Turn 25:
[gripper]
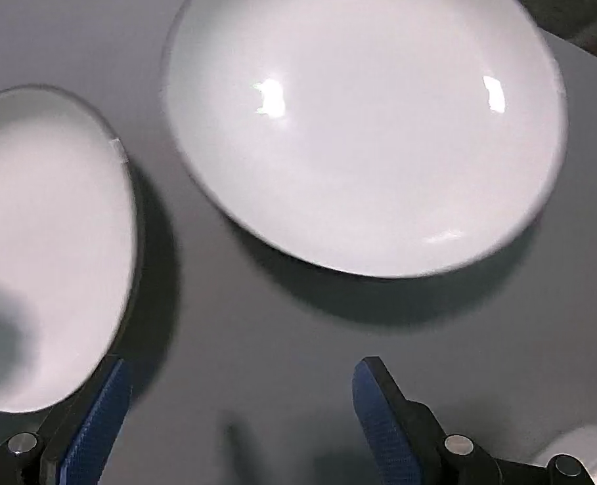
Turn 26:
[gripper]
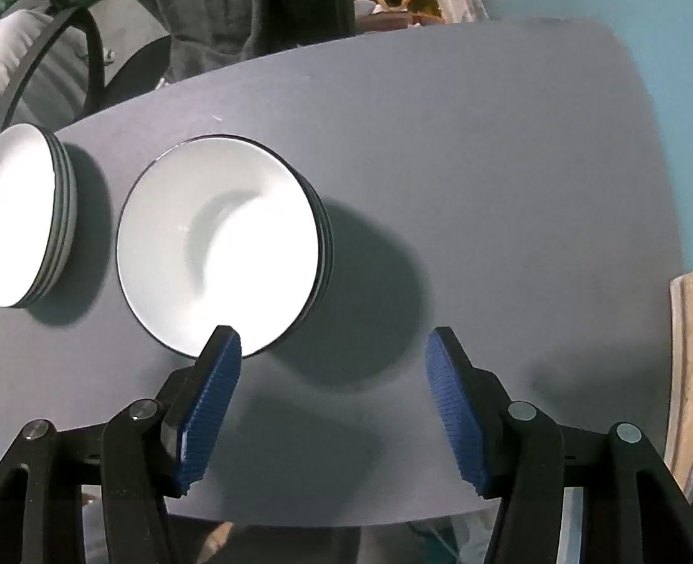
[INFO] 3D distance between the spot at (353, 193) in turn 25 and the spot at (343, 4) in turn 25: 4in
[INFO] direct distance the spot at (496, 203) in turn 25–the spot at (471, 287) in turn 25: 2in
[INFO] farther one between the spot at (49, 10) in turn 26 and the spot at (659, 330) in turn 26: the spot at (49, 10) in turn 26
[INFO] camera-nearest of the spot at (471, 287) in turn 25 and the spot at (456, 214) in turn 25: the spot at (456, 214) in turn 25
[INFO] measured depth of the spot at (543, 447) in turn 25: 6in
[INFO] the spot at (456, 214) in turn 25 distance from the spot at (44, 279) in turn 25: 7in
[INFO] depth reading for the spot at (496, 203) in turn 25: 5in
